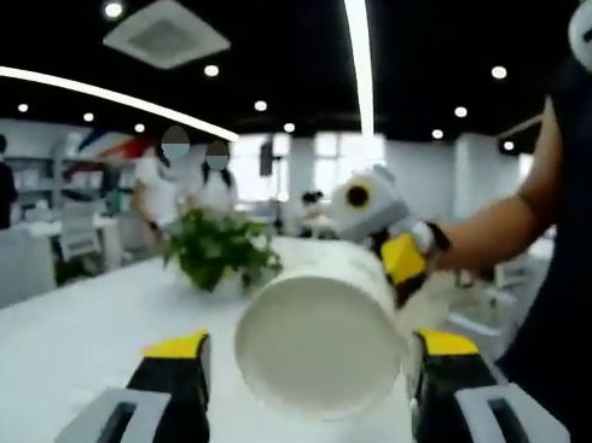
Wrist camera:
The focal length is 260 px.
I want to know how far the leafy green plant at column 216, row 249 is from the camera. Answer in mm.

approximately 715 mm

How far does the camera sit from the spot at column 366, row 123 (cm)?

approximately 453.5 cm

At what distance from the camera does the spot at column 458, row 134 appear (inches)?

approximately 186.0 in

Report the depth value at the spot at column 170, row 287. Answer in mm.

approximately 897 mm

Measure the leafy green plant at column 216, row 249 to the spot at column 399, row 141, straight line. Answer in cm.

approximately 569.7 cm

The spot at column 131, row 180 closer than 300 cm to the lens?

no

